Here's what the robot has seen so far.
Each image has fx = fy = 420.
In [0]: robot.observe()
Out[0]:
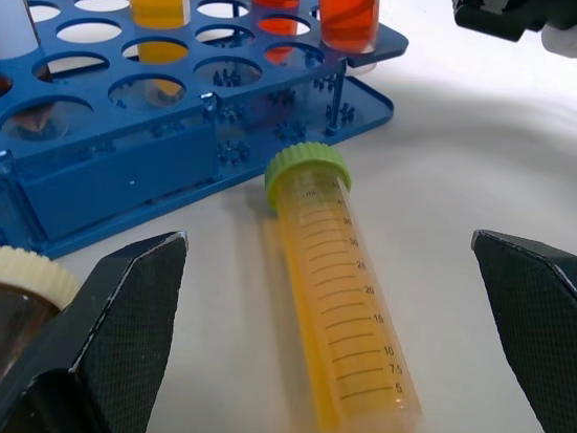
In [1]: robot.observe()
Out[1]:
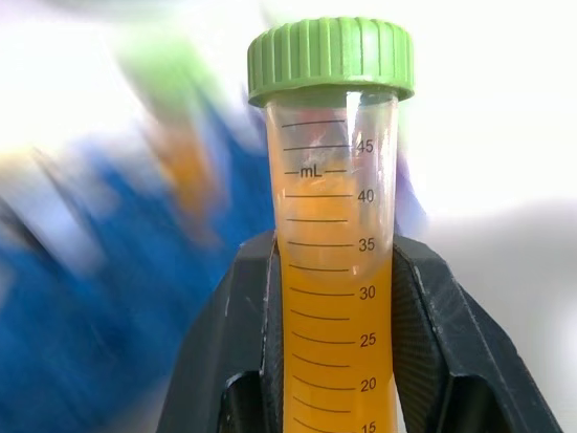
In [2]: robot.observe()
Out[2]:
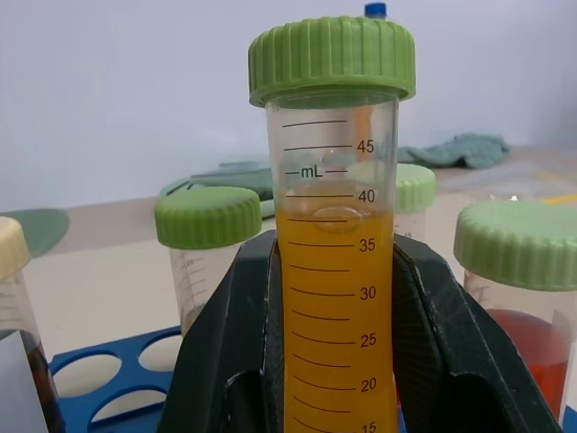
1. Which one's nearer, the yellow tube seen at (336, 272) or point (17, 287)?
the yellow tube seen at (336, 272)
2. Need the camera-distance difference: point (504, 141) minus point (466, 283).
about 64.0 centimetres
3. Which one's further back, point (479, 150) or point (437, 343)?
point (479, 150)
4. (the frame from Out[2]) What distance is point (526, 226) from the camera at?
about 9.8 centimetres
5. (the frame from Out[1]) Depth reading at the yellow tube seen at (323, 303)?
about 8.2 centimetres
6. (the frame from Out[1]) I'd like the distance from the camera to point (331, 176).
about 7.8 centimetres
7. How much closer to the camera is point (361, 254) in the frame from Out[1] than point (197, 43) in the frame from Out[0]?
11.2 centimetres
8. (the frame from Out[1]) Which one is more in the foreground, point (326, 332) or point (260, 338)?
point (260, 338)
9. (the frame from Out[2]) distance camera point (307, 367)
about 8.8 centimetres
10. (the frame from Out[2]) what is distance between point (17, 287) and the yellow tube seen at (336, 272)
about 9.4 centimetres
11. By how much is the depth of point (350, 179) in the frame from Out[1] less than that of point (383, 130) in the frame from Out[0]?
15.5 centimetres
